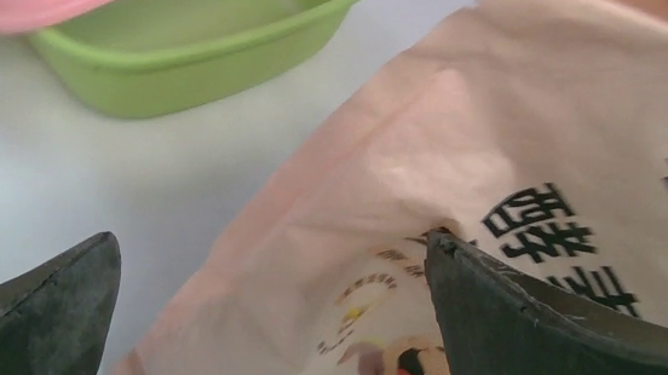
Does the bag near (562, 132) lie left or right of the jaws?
Right.
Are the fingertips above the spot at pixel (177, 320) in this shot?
Yes.
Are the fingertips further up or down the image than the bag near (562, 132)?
Down.
